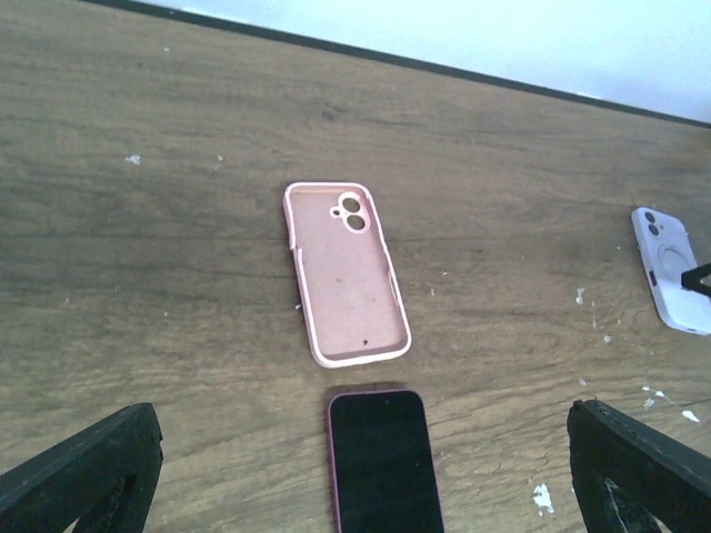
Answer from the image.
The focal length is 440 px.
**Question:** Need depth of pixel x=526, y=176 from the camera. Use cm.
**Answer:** It's roughly 49 cm from the lens.

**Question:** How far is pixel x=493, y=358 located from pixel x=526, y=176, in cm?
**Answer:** 23 cm or so.

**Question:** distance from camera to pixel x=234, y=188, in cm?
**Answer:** Its depth is about 34 cm.

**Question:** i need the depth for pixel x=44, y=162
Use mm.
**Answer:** Maybe 299 mm.

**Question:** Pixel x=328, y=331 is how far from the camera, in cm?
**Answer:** Looks like 32 cm.

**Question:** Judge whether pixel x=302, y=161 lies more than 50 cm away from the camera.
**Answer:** no

